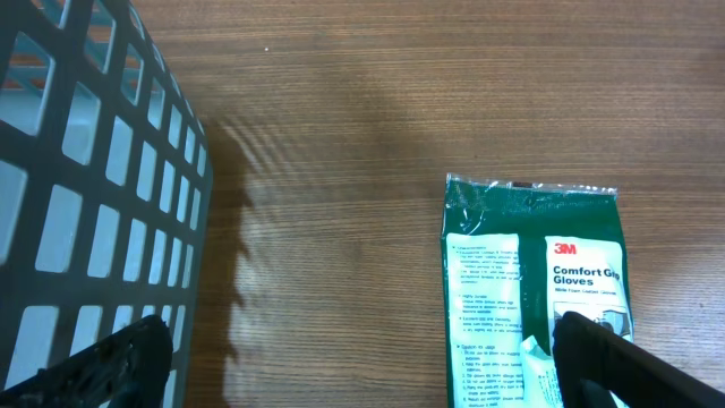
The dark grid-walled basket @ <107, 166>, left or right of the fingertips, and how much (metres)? Maybe 0.100 m left.
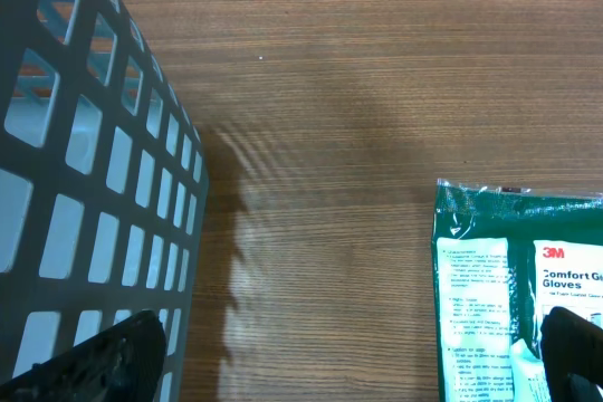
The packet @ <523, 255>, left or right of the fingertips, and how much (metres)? Maybe 0.125 m right.
